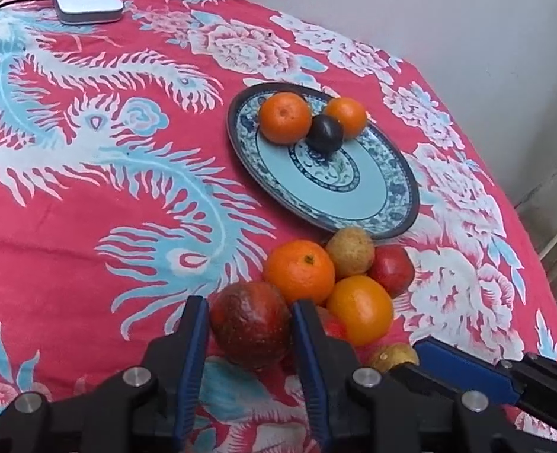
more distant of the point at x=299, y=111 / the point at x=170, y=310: The point at x=299, y=111
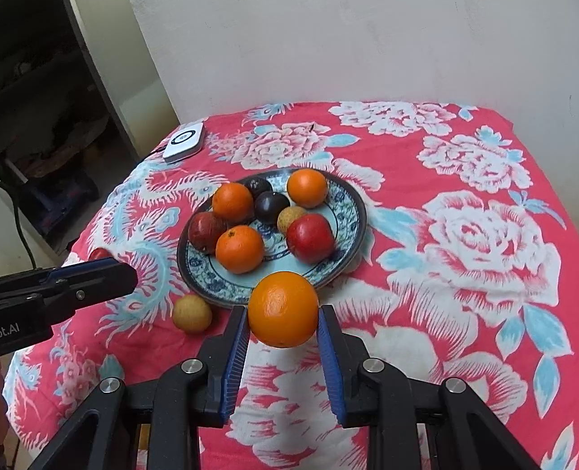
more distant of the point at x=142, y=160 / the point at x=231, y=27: The point at x=142, y=160
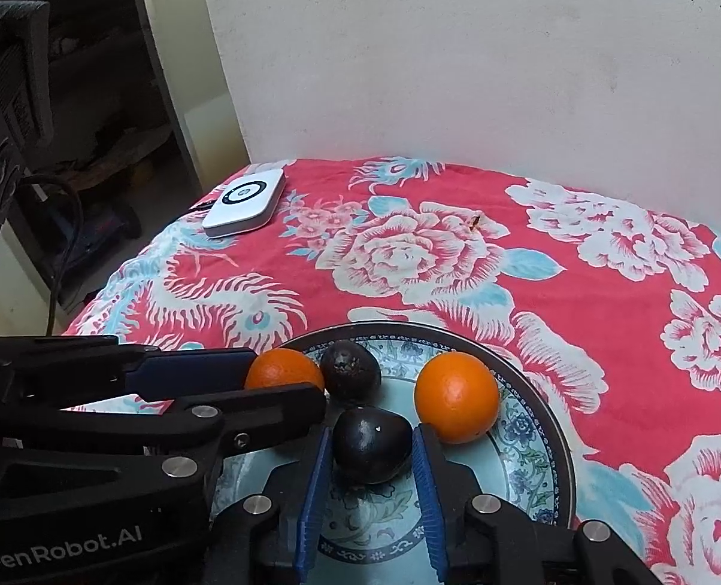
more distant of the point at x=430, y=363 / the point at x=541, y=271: The point at x=541, y=271
